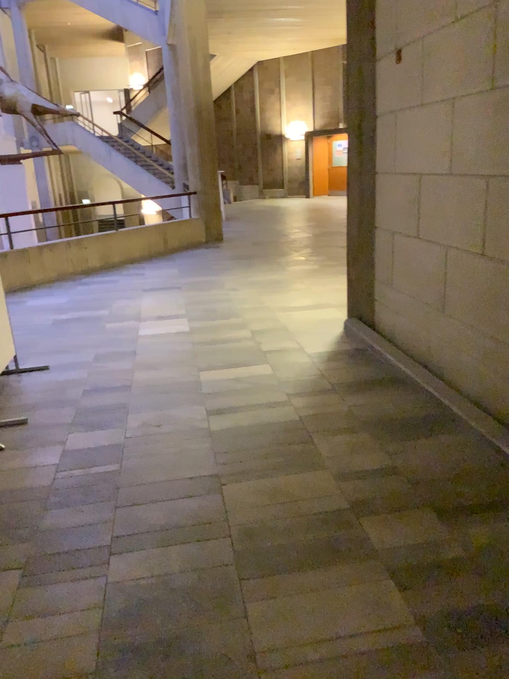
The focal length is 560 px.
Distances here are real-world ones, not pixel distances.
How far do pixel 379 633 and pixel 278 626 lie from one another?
30cm

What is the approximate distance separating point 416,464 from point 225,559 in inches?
40.0

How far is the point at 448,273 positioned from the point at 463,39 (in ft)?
4.04

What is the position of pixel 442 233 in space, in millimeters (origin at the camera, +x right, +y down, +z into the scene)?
(1118, -582, 3332)

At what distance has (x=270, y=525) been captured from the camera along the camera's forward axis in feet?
7.23

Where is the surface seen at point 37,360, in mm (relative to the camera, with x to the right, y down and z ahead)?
(-1618, 215, 4223)

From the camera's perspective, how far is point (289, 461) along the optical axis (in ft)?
8.73

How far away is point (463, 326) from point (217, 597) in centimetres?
210

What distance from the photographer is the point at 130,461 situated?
2736 mm

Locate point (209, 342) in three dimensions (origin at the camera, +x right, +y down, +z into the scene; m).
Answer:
(-0.35, 0.08, 4.46)

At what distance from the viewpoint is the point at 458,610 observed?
1738 mm

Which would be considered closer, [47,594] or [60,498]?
[47,594]

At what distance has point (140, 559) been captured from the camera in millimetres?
2047

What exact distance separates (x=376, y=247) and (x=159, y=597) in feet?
10.5

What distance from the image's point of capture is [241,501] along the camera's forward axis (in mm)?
2373

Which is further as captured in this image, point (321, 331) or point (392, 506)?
point (321, 331)

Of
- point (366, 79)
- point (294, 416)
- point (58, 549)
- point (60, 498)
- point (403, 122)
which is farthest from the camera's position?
point (366, 79)

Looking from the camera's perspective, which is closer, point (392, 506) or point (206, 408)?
point (392, 506)

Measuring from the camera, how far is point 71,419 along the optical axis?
323cm

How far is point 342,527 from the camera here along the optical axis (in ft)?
7.07

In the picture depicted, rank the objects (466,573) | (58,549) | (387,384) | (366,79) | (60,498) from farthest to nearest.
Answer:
1. (366,79)
2. (387,384)
3. (60,498)
4. (58,549)
5. (466,573)

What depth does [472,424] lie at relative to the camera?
9.34 ft

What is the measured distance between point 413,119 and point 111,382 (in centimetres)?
258
